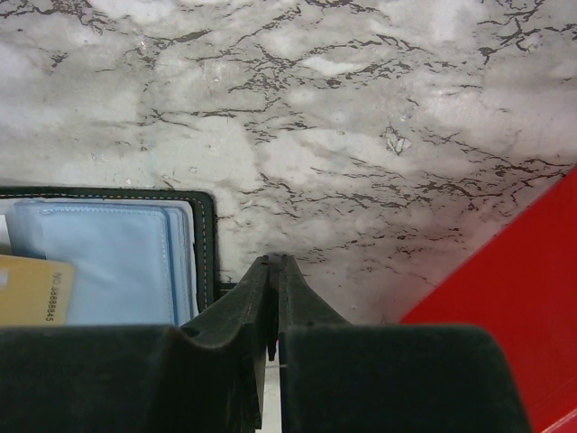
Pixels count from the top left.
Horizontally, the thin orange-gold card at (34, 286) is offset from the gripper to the left.
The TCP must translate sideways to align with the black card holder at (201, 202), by 3 cm to the left.
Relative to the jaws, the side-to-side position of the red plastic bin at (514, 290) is 8 cm to the right.
